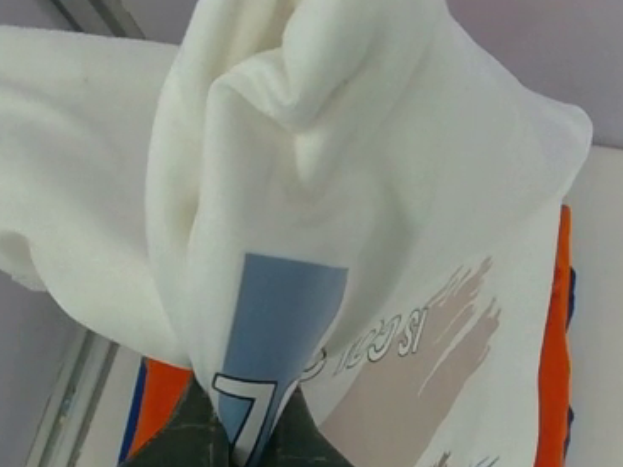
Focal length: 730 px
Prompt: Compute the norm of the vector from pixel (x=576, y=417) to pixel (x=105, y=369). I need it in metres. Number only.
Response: 0.30

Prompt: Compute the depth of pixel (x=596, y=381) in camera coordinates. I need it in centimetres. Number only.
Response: 42

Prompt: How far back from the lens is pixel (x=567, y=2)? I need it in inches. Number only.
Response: 14

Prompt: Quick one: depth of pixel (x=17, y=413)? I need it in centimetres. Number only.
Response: 49

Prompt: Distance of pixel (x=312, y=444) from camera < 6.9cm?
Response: No

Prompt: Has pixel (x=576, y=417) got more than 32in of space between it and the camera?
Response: No

